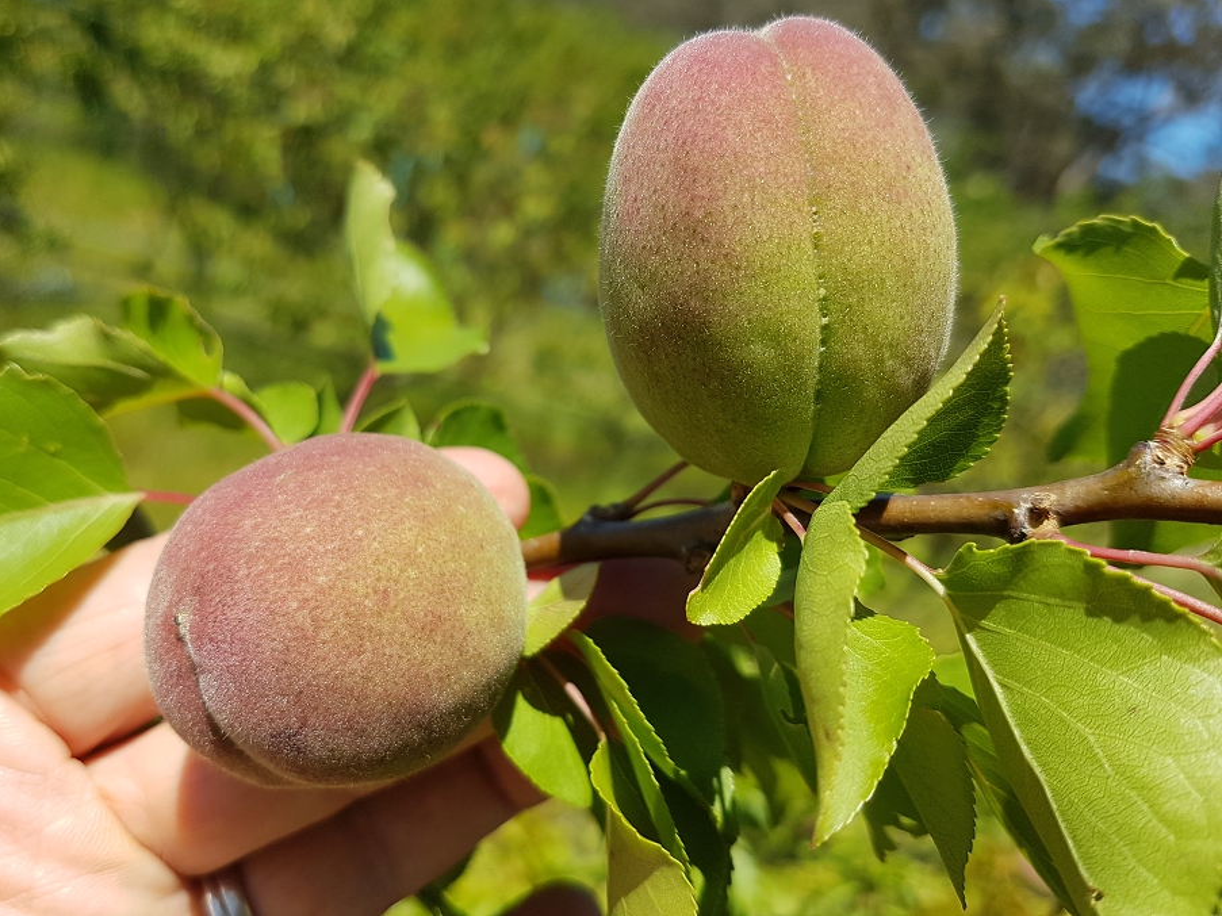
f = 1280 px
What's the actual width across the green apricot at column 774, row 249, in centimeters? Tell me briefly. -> Approximately 3.8 cm.
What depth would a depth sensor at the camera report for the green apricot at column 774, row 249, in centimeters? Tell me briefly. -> About 13.4 cm from the camera.
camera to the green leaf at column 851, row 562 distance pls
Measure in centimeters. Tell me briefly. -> Maybe 12.0 cm.
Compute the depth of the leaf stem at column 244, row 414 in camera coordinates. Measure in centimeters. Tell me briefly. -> I'd say 19.0 cm.
